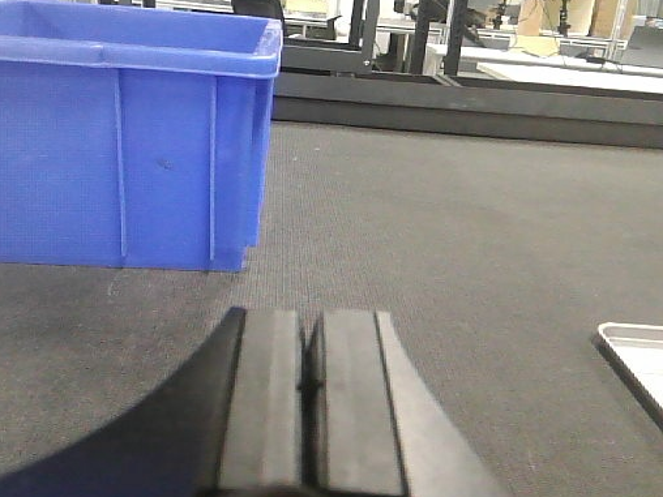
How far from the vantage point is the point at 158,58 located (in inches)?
16.00

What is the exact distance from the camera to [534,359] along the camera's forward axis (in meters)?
0.440

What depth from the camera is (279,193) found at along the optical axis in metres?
0.706

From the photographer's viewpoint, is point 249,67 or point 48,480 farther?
point 249,67

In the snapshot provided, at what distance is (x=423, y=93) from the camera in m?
1.050

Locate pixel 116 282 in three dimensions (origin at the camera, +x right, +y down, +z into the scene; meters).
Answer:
(-0.158, 0.025, 0.470)

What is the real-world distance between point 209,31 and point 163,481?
82.9 cm

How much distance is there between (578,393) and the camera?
0.408 metres

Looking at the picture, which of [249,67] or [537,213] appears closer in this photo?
[249,67]

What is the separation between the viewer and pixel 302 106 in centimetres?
103.9

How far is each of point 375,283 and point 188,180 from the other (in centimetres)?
16.9

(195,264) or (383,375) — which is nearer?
(383,375)

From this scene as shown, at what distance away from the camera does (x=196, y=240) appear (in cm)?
49.3

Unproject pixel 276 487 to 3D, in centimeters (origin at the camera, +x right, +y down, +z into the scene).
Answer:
(-0.6, 2.6, 7.1)

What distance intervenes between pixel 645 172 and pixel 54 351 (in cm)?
85.3

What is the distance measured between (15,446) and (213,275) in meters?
0.215

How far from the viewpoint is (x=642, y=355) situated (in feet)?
1.501

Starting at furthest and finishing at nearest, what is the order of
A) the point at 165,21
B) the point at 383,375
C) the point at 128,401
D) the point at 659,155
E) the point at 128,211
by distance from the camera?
the point at 659,155, the point at 165,21, the point at 128,211, the point at 128,401, the point at 383,375

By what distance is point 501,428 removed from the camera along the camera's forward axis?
1.201 feet

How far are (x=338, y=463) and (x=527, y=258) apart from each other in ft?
1.746

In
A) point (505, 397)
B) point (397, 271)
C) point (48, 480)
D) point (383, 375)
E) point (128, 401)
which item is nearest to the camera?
point (48, 480)

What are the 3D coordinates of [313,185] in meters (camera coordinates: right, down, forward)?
(-0.020, -0.073, 0.744)

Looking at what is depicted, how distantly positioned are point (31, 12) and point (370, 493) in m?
0.879
